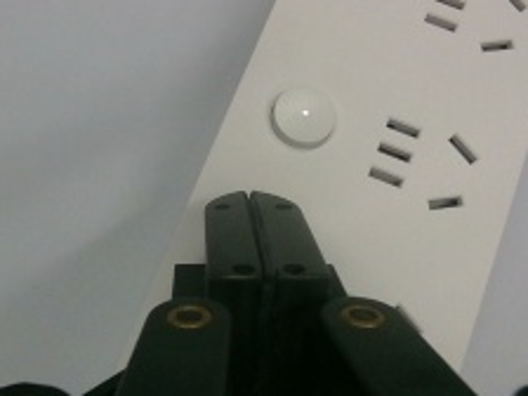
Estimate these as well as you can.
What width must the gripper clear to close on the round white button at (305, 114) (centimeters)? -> Around 1.5 centimeters across.
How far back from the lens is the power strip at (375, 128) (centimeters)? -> The depth is 11.8 centimeters.
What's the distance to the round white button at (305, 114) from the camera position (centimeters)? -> The camera is 11.7 centimeters from the round white button at (305, 114).
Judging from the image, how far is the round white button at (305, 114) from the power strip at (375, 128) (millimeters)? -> That's roughly 17 millimeters.
